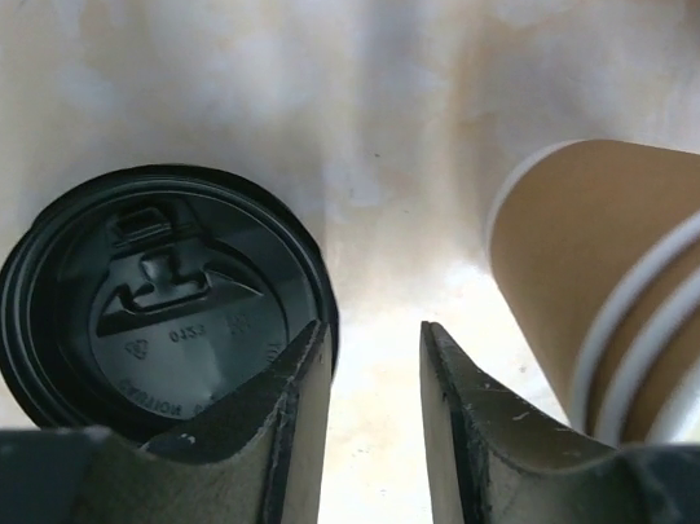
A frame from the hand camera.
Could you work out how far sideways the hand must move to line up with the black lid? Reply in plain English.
0.061 meters to the left, more or less.

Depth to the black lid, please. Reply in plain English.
Estimated at 0.161 meters.

